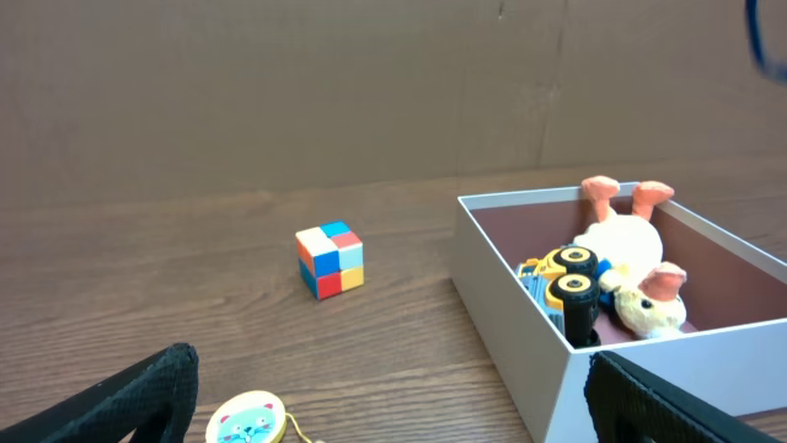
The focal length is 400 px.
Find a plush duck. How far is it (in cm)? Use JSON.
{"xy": [643, 281], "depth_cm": 32.3}
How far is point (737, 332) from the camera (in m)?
0.219
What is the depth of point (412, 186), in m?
0.610
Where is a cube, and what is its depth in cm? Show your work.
Position in the image: (328, 244)
Endpoints: (322, 226), (341, 292)
Size in the image = sqrt((341 - 322)^2 + (292 - 226)^2) = 69 px
Real size: about 6.7 cm
Depth = focal length * real size / size in the image = 400 * 6.7 / 69 = 38.8 cm
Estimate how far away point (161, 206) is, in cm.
55.1
